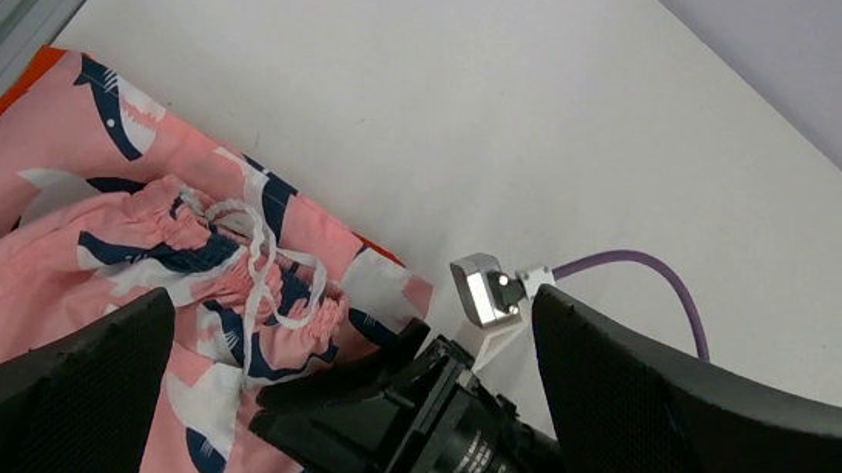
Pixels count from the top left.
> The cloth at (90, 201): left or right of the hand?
left
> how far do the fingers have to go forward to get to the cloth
13.3 centimeters
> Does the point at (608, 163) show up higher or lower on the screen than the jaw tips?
higher
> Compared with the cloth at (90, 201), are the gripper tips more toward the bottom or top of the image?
bottom
